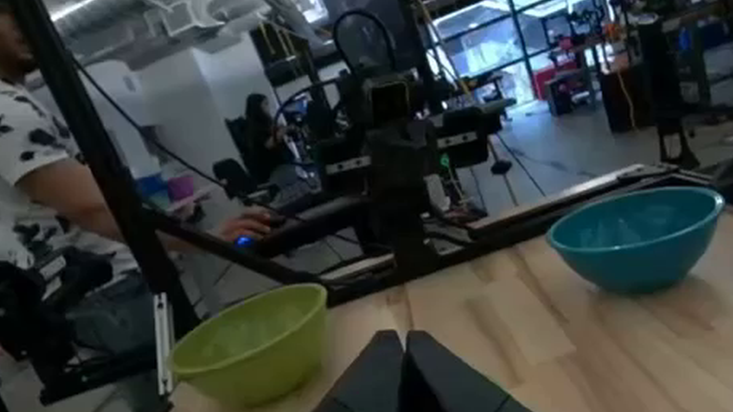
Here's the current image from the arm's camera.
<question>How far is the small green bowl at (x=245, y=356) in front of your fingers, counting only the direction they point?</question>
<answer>13.6in.</answer>
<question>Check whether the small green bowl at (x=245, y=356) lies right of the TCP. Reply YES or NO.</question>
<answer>NO.</answer>
